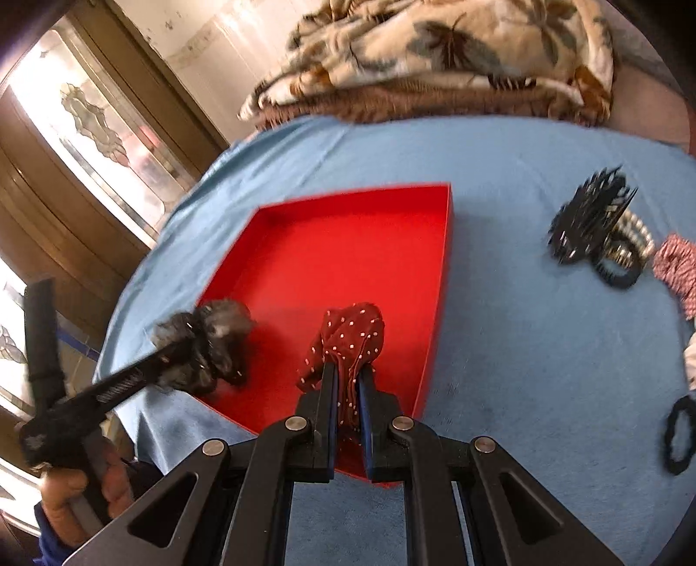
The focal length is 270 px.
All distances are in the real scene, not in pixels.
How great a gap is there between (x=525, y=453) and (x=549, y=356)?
65 mm

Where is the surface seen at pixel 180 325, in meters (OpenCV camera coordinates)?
(-0.142, 0.022, 0.201)

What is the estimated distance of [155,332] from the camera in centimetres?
18.9

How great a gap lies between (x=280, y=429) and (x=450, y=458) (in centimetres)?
5.1

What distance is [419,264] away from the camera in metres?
0.213

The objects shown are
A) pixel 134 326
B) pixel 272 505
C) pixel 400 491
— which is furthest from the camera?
pixel 134 326

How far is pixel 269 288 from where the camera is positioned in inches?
10.57

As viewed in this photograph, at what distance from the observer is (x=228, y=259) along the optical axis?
0.938 ft

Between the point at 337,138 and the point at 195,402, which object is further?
the point at 337,138

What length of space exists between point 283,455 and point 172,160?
1.209 meters

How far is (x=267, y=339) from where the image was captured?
0.757 feet

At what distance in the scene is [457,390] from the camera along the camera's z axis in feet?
0.496

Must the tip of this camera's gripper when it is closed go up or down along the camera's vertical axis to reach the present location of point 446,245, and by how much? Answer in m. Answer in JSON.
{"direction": "up", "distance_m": 0.077}

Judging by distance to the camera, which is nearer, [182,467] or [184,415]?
[182,467]

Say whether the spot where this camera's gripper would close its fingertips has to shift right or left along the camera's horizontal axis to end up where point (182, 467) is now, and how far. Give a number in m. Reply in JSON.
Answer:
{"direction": "left", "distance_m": 0.044}

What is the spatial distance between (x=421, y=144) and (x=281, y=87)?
40.0 cm

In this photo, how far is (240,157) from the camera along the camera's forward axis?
55.5cm

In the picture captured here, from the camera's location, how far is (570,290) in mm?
148

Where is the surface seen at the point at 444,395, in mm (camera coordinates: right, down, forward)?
(64, 60, 154)

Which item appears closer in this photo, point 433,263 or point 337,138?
point 433,263

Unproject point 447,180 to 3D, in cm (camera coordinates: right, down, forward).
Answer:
(11.7, -13.4, 26.3)

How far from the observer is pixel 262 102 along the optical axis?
55.9 cm

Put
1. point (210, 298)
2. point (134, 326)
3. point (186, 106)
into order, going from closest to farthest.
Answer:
point (210, 298) < point (134, 326) < point (186, 106)

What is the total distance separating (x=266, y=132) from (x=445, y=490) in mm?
682

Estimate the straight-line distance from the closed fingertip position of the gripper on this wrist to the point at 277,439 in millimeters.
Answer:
65

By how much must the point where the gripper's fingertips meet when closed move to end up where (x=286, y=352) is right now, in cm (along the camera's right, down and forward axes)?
(-4.8, 0.7, 8.6)

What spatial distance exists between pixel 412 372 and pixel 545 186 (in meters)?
0.239
